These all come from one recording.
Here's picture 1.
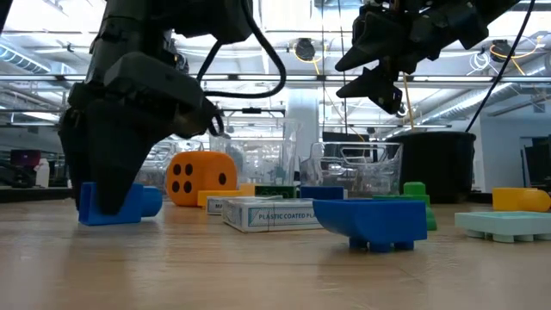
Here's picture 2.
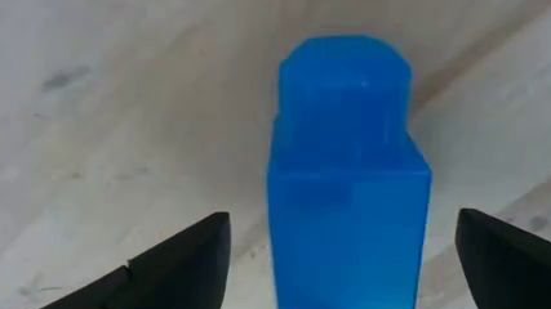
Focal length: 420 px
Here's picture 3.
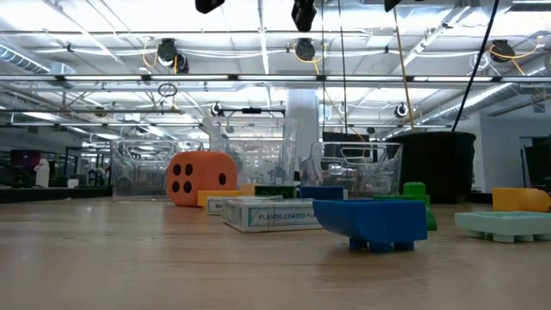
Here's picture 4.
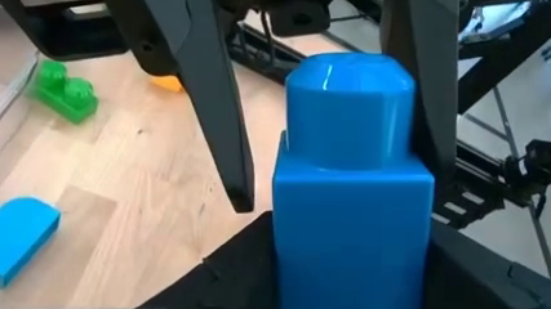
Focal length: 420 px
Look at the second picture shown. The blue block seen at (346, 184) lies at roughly 8 cm from the camera.
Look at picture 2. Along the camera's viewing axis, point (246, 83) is 10 cm out.
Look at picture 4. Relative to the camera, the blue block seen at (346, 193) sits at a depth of 8 cm.
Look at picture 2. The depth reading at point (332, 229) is 8 cm.
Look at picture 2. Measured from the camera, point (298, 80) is 8 cm away.
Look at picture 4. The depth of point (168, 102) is 52 cm.
